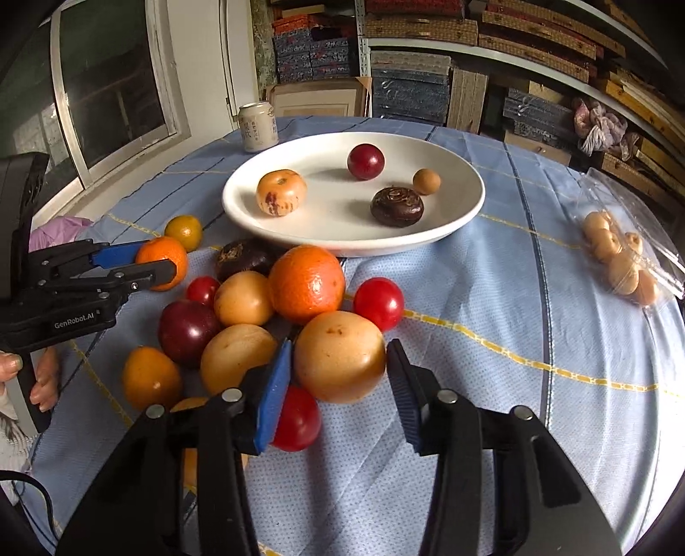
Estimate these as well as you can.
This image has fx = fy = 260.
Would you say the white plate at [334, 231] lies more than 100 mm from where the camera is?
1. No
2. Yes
2.
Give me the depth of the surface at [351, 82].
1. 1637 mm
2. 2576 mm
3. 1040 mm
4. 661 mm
3.
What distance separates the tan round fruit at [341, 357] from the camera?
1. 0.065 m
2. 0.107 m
2.
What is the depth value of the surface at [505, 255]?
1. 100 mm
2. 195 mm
2.
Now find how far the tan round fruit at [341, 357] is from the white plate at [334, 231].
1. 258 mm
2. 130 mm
2.
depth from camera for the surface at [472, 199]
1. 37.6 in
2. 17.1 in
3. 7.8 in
3.
